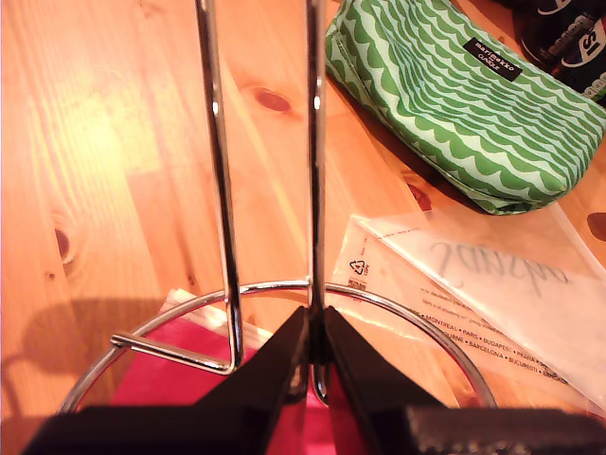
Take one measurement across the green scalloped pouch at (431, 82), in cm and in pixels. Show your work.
Actual size ≈ 21.1 cm
Edges: (336, 16), (577, 182)
Apparent size = √((577 - 336)² + (182 - 16)²) = 293 px
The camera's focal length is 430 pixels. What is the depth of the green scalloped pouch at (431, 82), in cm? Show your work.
Depth = focal length × actual size / apparent size = 430 × 21.1 / 293 = 31.0 cm
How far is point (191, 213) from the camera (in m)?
0.267
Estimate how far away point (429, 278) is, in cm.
28.5
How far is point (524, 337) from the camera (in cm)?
28.2
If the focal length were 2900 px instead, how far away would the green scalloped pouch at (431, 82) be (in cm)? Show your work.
Depth = focal length × actual size / apparent size = 2900 × 21.1 / 293 = 208.8 cm
